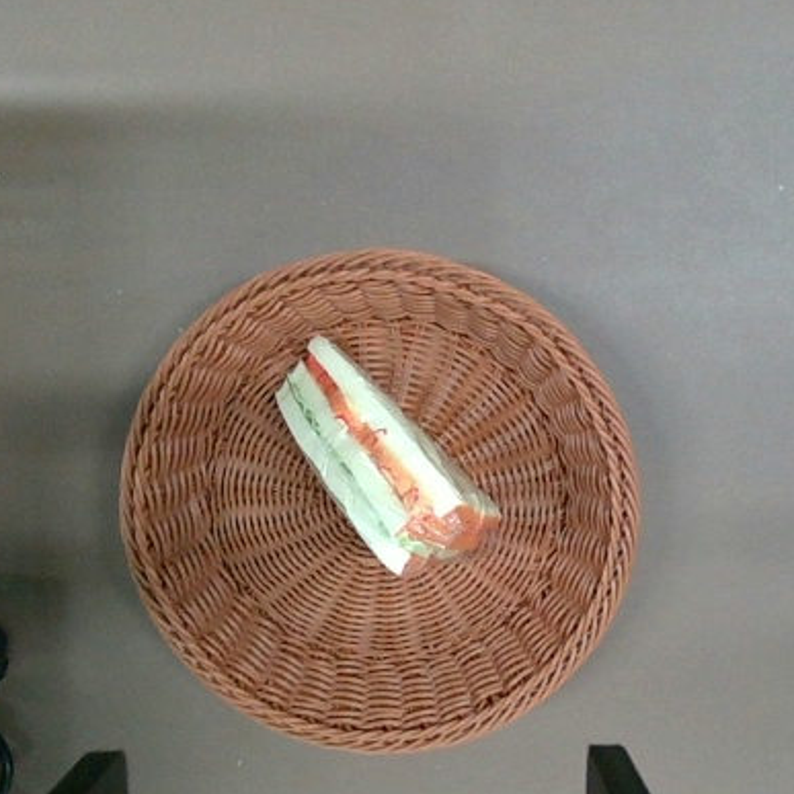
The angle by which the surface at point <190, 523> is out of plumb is 34°.
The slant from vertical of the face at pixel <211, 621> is 33°.
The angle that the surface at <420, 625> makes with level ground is 4°.
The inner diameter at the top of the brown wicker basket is 27.3 centimetres.
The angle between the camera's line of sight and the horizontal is 82°.
